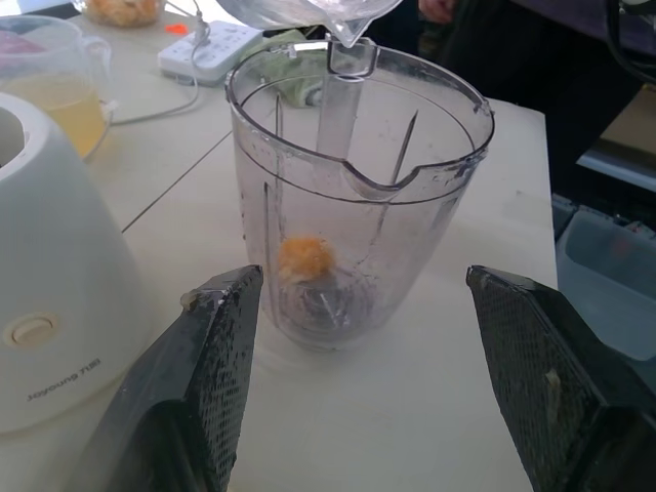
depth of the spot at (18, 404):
21.0 cm
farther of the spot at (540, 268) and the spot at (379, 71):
the spot at (540, 268)
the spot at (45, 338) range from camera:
19.6 cm
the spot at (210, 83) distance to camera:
53.6 cm
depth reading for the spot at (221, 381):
6.8 cm
